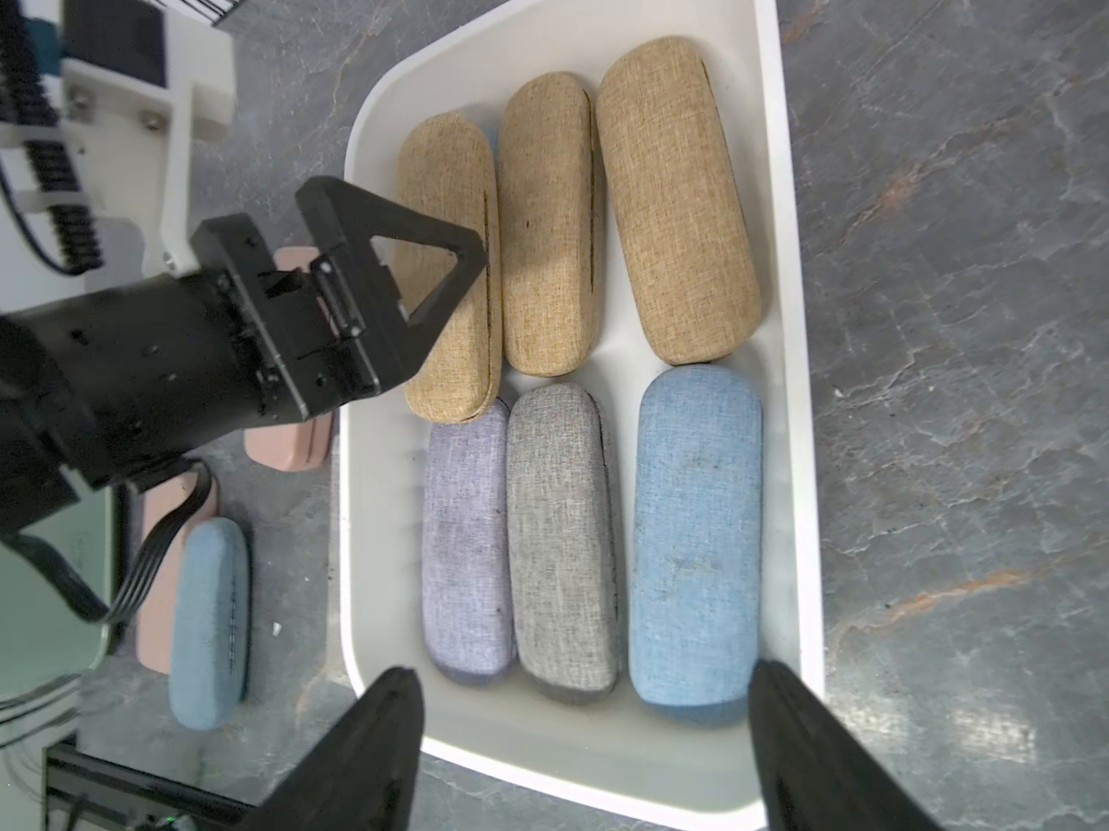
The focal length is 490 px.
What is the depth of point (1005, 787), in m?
0.205
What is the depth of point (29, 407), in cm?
13.6
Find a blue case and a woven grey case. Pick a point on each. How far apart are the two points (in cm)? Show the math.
Blue case: pixel (695, 585), depth ≈ 22.7 cm
Woven grey case: pixel (557, 469), depth ≈ 25.8 cm
Difference in the image plane ≈ 8.0 cm
Depth difference = 25.8 - 22.7 = 3.1 cm
Straight-line distance = √(difference in the image plane² + depth difference²) = √(8.0² + 3.1²) = 8.6 cm
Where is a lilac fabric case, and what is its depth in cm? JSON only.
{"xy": [469, 637], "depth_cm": 27.7}
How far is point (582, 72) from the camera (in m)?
0.277
